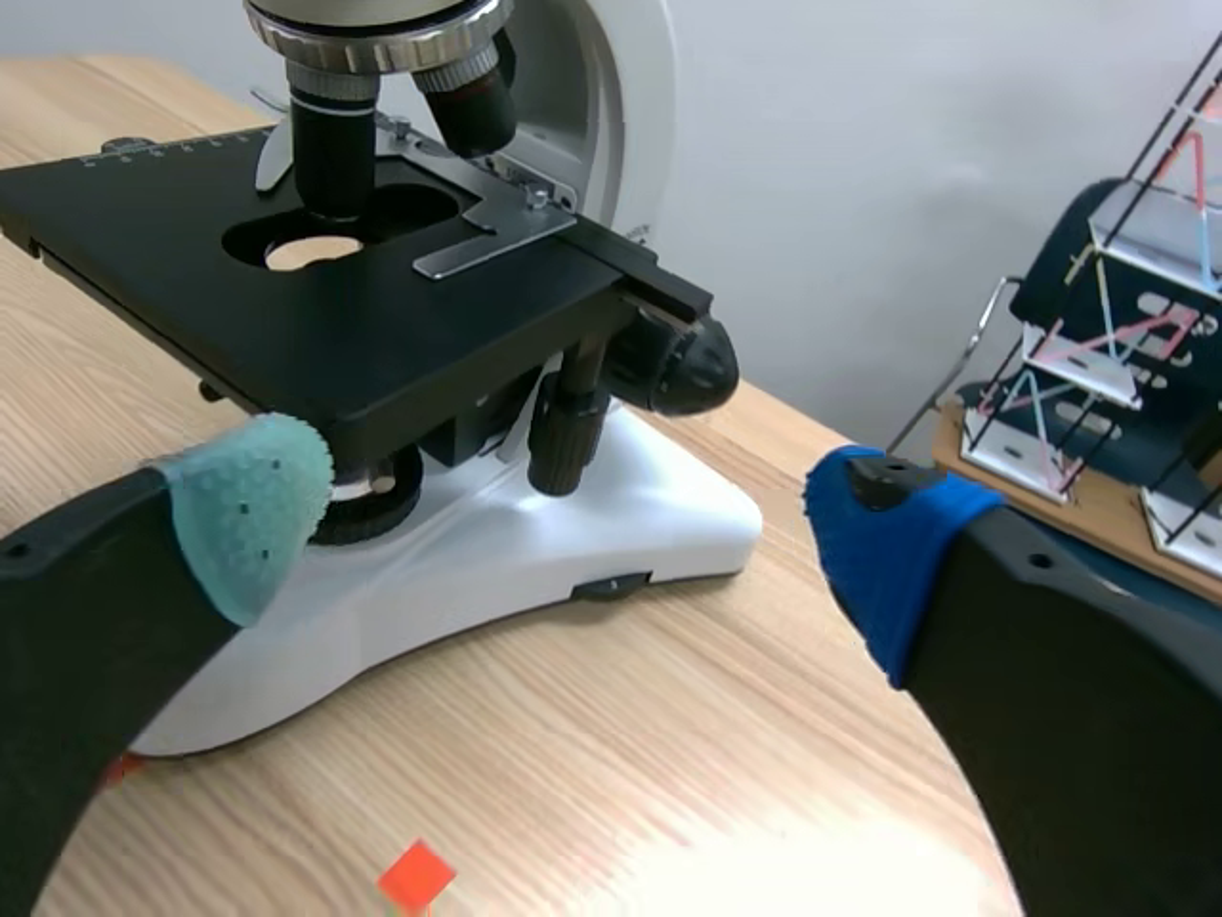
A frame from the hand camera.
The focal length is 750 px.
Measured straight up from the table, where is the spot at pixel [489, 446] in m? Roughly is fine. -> 0.08 m
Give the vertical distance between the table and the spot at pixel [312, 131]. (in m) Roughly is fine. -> 0.22 m
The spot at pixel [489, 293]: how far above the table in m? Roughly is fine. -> 0.19 m
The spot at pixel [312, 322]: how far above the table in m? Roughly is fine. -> 0.19 m
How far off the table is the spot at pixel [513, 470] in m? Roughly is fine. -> 0.07 m
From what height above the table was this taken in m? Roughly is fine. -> 0.30 m
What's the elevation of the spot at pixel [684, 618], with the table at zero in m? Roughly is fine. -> 0.00 m
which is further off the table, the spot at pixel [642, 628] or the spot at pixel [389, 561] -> the spot at pixel [389, 561]
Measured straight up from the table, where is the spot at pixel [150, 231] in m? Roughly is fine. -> 0.19 m
